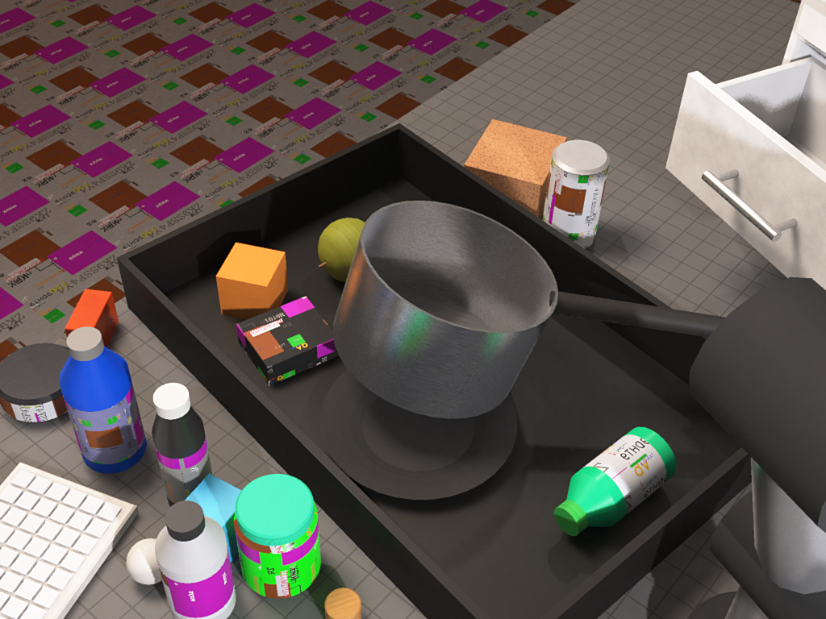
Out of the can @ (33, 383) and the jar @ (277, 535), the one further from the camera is the can.
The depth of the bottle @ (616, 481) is 94.8 centimeters.
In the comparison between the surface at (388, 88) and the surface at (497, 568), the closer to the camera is the surface at (497, 568).
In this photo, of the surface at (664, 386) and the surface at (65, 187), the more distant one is the surface at (65, 187).
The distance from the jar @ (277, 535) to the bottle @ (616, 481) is 31.0 centimeters.
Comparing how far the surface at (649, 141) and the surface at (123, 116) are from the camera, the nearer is the surface at (649, 141).
